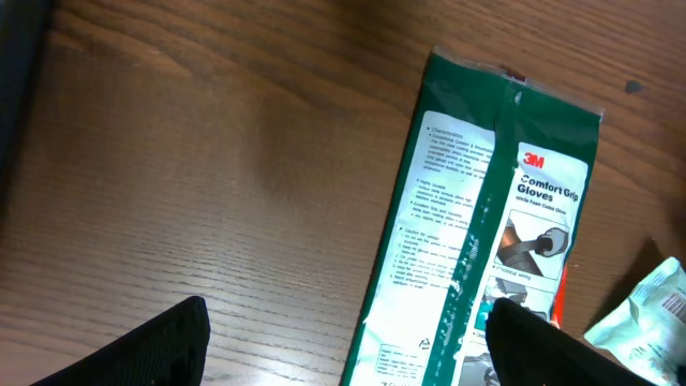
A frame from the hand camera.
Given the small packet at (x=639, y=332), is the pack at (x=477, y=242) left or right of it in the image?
Left.
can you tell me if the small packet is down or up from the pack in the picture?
Down.
